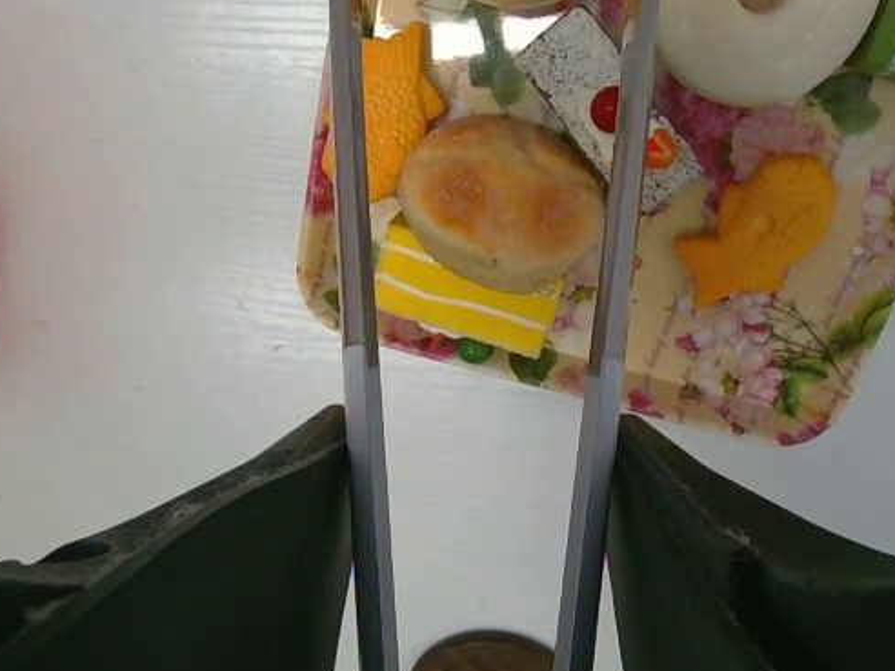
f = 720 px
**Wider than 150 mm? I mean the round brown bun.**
No

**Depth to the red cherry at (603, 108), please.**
The camera is 206 mm from the red cherry at (603, 108).

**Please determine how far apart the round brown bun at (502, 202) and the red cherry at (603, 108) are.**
I get 39 mm.

